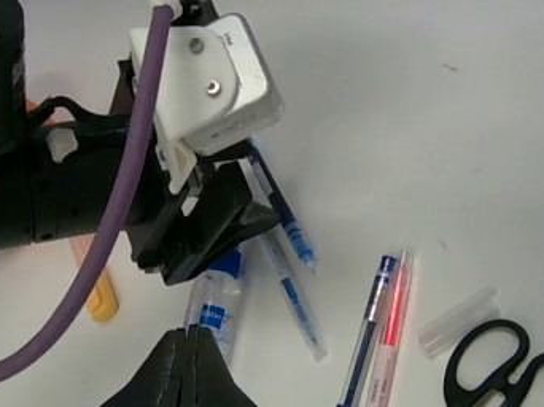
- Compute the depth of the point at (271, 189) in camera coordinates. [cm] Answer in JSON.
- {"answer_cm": 41.4}
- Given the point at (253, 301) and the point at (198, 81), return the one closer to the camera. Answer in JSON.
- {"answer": "point at (198, 81)"}
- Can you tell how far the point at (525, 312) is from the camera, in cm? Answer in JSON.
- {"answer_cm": 29.9}
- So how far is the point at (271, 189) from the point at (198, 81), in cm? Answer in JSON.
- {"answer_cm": 18.1}
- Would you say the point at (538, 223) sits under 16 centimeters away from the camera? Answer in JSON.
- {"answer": false}
